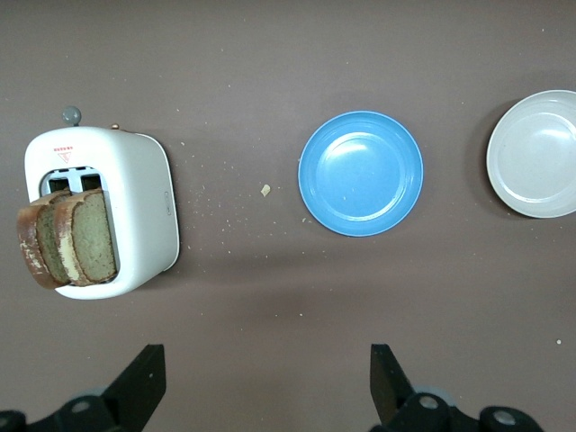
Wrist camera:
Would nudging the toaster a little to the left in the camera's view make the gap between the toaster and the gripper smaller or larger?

larger

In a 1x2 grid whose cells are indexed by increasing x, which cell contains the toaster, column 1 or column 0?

column 0

